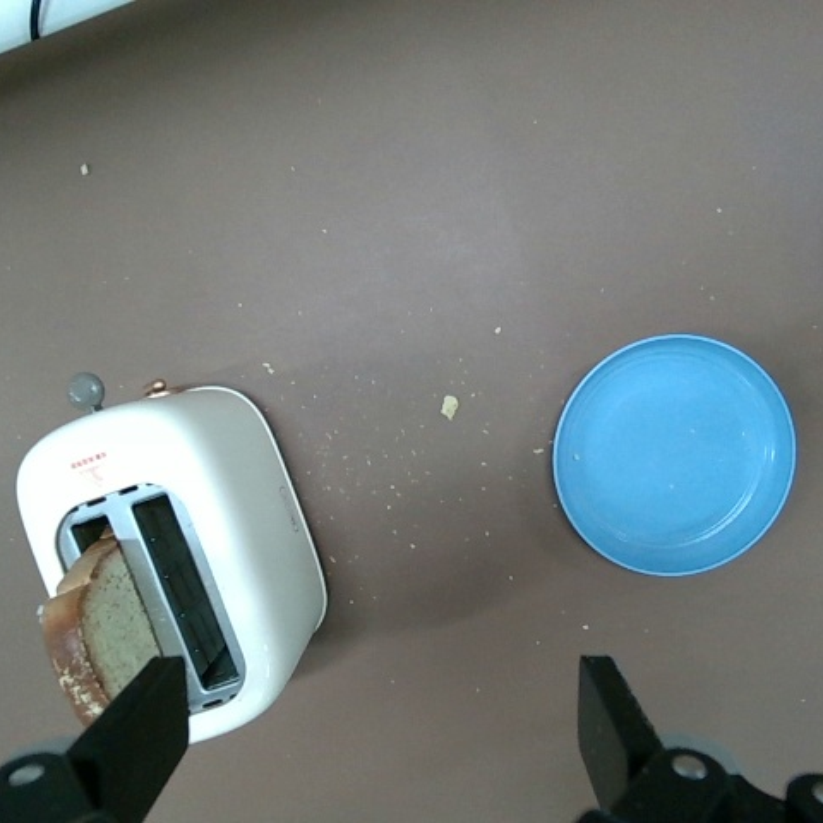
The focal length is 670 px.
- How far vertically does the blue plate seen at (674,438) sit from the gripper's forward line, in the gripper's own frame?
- 1.2 cm up
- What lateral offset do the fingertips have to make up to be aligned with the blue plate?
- 21.6 cm to the right
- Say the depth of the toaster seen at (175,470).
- 40.6 cm
